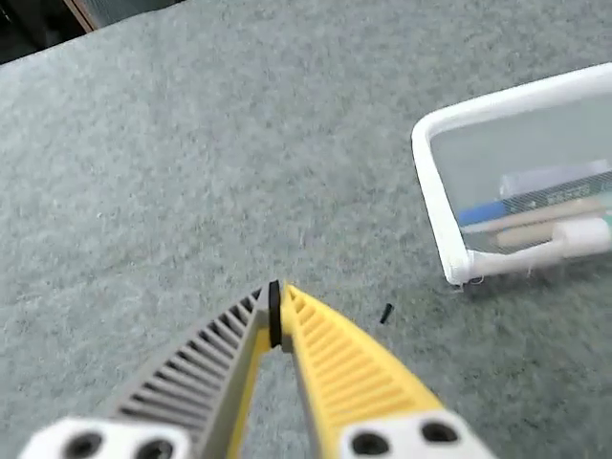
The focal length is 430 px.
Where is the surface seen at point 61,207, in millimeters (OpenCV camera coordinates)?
(-189, -13, 354)

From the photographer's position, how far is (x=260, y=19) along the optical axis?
1.382ft

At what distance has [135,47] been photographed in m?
0.44

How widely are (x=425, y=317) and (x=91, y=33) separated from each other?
441 millimetres

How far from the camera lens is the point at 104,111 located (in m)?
0.40

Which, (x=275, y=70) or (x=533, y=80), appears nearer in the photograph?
(x=533, y=80)

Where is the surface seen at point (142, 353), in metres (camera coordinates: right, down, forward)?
(-0.098, 0.083, 0.279)

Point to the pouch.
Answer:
(522, 201)

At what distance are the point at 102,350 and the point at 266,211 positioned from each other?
14.2 centimetres

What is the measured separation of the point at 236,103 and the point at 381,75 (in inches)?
4.84

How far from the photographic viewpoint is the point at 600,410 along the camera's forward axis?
21.7 centimetres

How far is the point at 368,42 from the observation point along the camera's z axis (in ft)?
1.24

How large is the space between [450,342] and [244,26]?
0.34 m

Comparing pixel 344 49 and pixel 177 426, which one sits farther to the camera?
pixel 344 49

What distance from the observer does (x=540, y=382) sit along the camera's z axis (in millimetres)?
228

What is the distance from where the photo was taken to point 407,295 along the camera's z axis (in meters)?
0.26

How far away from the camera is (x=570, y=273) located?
0.25 metres

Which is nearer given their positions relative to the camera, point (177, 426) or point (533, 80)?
point (177, 426)
